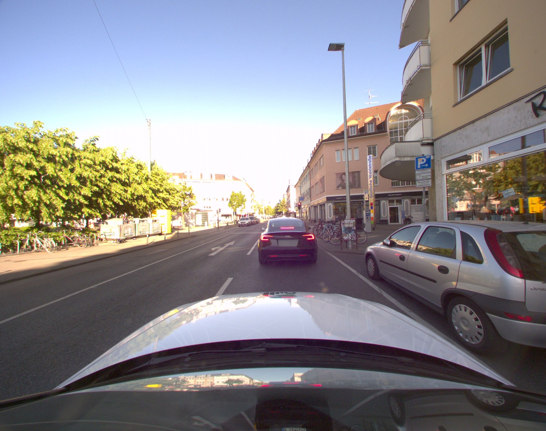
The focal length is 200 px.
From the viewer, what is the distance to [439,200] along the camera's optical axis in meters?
8.35

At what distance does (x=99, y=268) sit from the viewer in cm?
691

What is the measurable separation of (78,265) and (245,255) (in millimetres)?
6486

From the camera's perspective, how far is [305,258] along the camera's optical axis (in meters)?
5.68

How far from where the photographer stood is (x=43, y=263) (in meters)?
7.83

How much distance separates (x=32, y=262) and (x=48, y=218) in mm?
4461

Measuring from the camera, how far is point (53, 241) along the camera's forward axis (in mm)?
10248

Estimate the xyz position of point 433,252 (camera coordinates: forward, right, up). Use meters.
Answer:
(2.89, 2.21, -0.53)

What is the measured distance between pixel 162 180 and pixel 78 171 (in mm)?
8665

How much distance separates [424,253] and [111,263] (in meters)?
9.83

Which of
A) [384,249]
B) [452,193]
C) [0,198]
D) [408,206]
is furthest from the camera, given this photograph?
[408,206]

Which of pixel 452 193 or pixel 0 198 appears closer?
pixel 452 193

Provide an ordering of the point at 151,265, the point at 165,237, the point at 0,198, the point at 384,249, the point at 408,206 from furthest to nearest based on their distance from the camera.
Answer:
the point at 408,206 → the point at 165,237 → the point at 0,198 → the point at 151,265 → the point at 384,249

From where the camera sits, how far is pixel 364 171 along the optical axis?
25679mm

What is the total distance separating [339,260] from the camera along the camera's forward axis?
6681 millimetres

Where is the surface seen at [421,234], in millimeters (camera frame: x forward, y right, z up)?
(3203, 2264, -321)

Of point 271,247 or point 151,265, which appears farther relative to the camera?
point 151,265

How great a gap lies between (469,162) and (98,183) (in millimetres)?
20108

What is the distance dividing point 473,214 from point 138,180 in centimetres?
2078

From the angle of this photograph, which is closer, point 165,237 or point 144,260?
point 144,260

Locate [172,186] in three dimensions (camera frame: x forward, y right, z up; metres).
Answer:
(21.52, -11.02, 2.87)

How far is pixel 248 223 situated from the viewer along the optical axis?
3450cm

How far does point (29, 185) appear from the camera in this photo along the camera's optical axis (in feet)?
33.9
